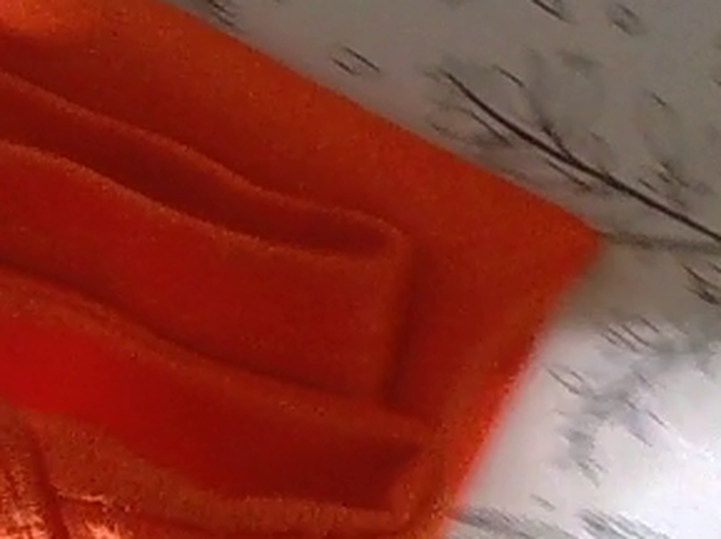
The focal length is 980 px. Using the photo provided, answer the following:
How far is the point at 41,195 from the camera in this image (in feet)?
0.359

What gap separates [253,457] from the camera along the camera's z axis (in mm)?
105

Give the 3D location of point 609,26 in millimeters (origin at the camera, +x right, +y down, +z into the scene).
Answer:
(26, -26, 99)

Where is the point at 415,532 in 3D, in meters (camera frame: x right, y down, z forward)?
(0.006, 0.028, 0.103)

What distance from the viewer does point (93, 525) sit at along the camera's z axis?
9.0 centimetres

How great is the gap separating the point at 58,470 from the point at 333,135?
4.5 cm

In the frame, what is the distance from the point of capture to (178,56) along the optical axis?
0.113 meters

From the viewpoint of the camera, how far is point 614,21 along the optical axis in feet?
0.325

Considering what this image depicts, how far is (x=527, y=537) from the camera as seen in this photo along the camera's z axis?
126mm

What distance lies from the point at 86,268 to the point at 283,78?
0.030 m

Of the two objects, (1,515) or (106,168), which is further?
(106,168)

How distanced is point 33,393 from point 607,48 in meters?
0.070

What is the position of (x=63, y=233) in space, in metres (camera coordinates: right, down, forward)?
(-0.031, -0.004, 0.109)

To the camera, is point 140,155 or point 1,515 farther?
point 140,155

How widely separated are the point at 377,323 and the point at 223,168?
24 millimetres

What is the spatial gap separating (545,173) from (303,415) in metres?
0.037

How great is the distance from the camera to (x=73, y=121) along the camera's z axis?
113 millimetres

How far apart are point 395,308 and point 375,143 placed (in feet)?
0.061

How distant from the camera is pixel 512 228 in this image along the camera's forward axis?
0.107 meters

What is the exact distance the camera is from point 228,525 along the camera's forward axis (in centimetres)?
9.2
